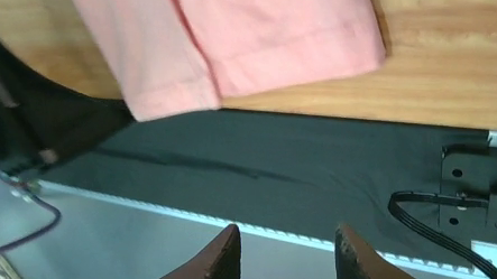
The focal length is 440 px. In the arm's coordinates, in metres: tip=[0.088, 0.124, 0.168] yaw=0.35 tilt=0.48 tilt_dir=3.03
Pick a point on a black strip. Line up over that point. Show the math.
Black strip: pixel (274, 169)
Going straight down, the gripper lands at: (399, 59)
Offset right in the image ≈ -0.086 m
Offset up in the image ≈ -0.110 m
Image right, in the arm's axes = (cos(yaw), sin(yaw)) = (cos(0.35), sin(0.35)) = (0.939, 0.343)
Image up, in the arm's axes = (-sin(yaw), cos(yaw)) = (-0.343, 0.939)
Move = offset right * image right + offset up * image up = -0.086 * (0.939, 0.343) + (-0.110) * (-0.343, 0.939) = (-0.043, -0.133) m
Target = tip + move = (0.088, 0.124) + (-0.043, -0.133) = (0.045, -0.009) m
Length of the move = sqrt((-0.043)^2 + (-0.133)^2) = 0.140 m
Lined up before the move (within 0.02 m)? 0.140 >= 0.02, so no
